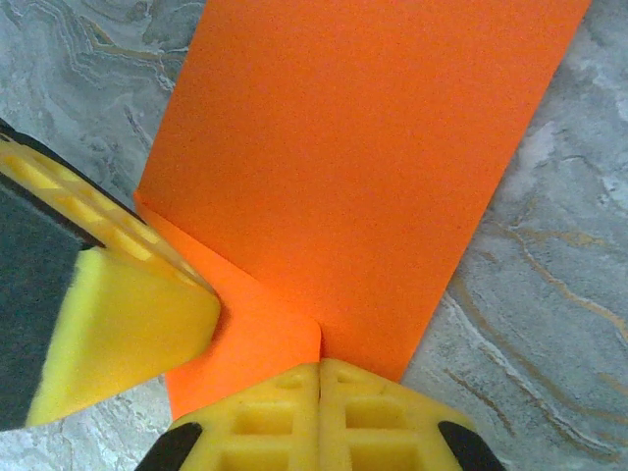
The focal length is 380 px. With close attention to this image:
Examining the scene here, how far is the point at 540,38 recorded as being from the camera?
3.13 inches

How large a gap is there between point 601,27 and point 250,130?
82 millimetres

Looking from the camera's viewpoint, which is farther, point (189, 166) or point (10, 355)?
point (189, 166)

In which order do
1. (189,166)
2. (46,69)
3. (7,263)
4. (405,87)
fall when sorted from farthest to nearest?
(46,69) → (189,166) → (405,87) → (7,263)

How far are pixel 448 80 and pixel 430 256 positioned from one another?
1.57 inches

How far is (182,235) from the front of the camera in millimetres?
113

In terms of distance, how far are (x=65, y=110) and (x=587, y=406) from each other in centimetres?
17.9

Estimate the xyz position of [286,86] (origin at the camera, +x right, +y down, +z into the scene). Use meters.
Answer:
(-0.008, -0.040, 0.102)

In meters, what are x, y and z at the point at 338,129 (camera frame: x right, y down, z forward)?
(0.006, -0.027, 0.096)

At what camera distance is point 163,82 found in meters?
0.121

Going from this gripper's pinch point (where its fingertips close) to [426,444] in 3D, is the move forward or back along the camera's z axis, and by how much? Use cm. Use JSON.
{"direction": "back", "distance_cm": 3.5}

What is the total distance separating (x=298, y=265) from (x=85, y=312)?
0.158 feet

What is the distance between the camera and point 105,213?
0.300 feet

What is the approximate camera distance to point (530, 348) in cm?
7.9

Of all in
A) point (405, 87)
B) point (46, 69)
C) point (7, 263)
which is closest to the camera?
point (7, 263)

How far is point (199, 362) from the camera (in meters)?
0.102

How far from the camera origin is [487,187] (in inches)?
3.26

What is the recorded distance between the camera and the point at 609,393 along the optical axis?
7.4 cm

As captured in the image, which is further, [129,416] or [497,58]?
[129,416]

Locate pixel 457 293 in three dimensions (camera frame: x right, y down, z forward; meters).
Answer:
(0.032, 0.013, 0.085)

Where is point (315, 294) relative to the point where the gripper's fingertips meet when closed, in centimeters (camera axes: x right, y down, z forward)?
(-0.1, -2.1, 0.3)

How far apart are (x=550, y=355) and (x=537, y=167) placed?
0.039m

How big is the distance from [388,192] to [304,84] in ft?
0.121

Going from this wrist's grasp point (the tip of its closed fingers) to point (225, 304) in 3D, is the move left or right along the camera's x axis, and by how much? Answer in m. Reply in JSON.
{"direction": "left", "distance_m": 0.025}

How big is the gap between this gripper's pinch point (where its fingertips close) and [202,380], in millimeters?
32

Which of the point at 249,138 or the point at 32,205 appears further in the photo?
the point at 249,138

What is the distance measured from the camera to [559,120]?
7.9cm
